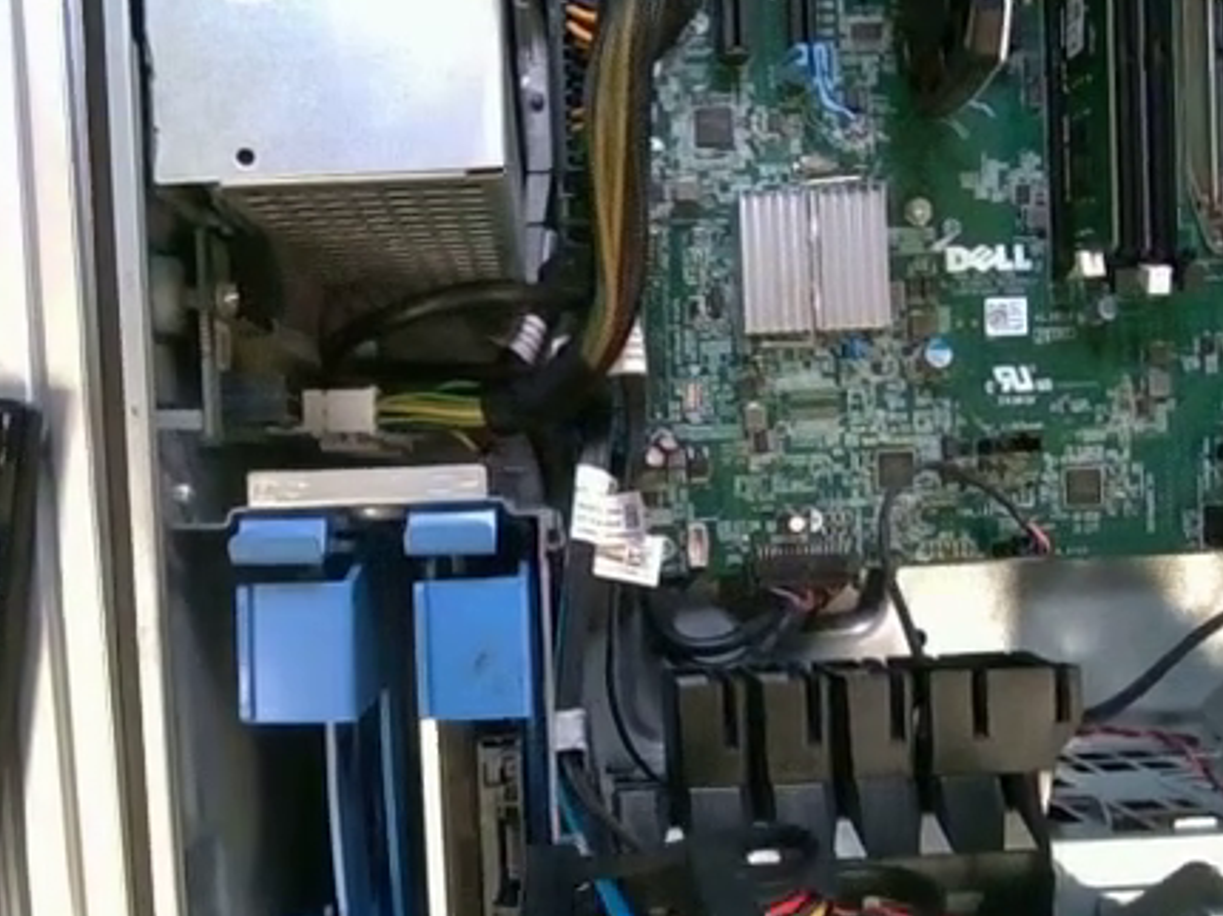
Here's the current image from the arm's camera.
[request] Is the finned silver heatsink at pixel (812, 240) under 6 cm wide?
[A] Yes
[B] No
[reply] [A] Yes
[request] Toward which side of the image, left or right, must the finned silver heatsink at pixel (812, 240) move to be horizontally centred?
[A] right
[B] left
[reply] [B] left
